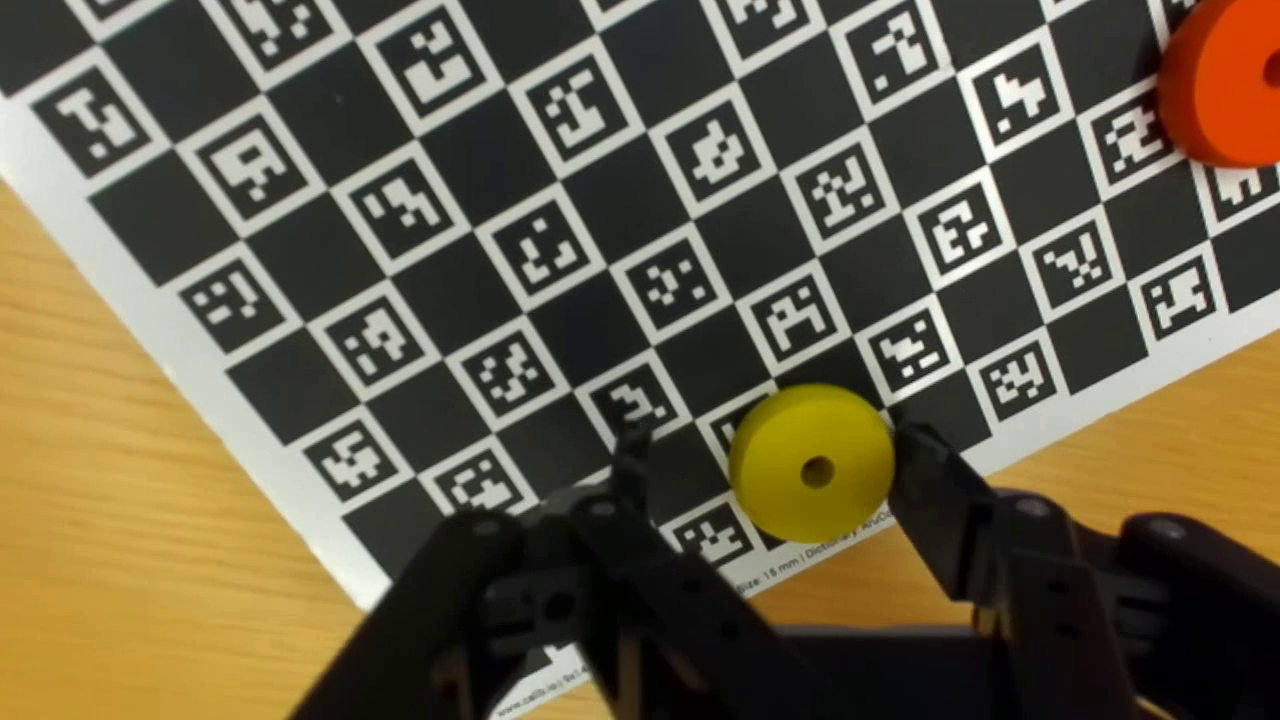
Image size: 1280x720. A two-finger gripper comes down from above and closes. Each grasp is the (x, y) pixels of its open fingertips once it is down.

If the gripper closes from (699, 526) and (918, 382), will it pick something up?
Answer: Yes

